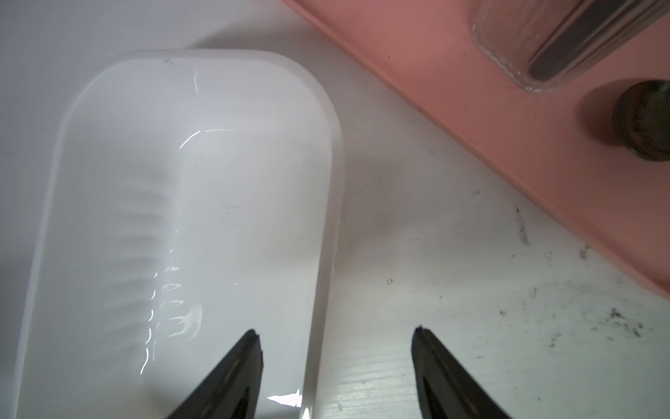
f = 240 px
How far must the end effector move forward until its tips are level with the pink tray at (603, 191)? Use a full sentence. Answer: For the fingertips to be even with the pink tray at (603, 191), the arm must advance 6.1 cm.
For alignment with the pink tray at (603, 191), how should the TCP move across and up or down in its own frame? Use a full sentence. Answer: The in-plane displacement from the gripper axis to the pink tray at (603, 191) amounts to 15.1 cm right and 3.6 cm up.
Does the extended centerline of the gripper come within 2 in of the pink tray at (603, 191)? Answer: no
